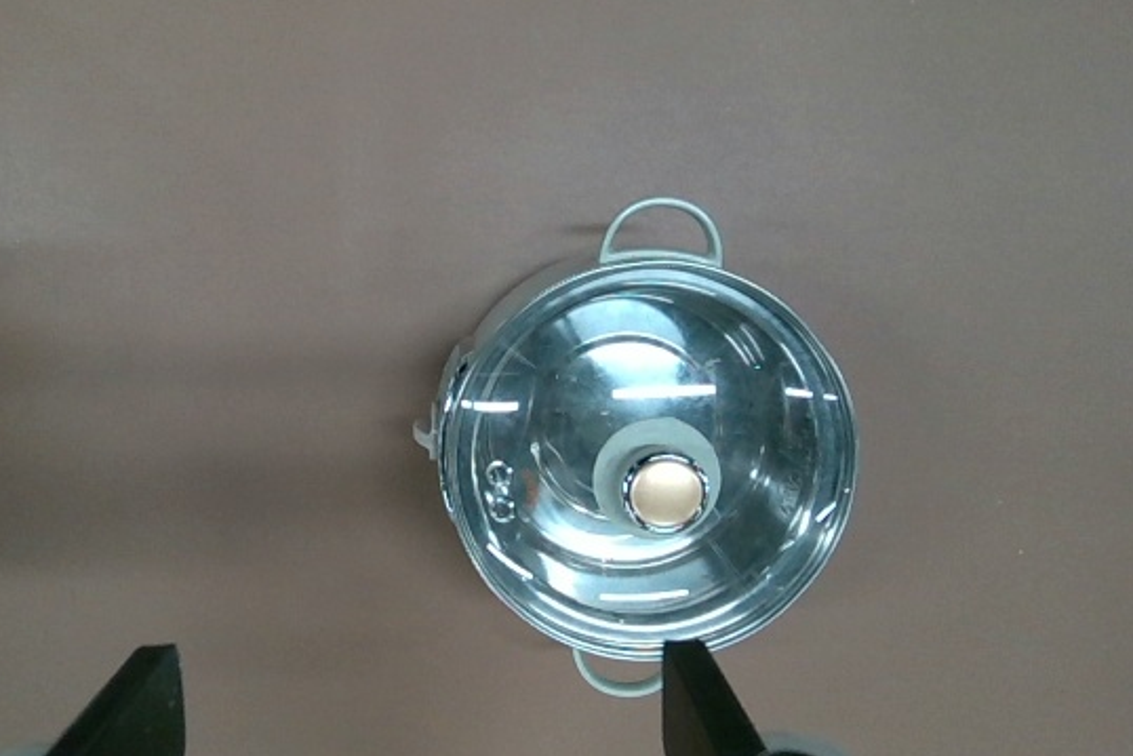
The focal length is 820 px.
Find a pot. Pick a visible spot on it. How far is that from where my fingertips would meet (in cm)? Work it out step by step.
Where the fingertips would meet: at (423, 656), depth ≈ 16.4 cm
Pot: at (651, 479), depth ≈ 43.8 cm
Ahead = object depth - fingertip depth = 43.8 - 16.4 = 27.4 cm
Right of the fingertips ≈ 10.5 cm
Down from the fingertips ≈ 0.5 cm
Total distance = √(ahead² + right² + down²) = √(27.4² + 10.5² + 0.5²) = 29.3 cm
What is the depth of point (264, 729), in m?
0.646
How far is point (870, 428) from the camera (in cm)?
60.1
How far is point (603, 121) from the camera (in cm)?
58.0
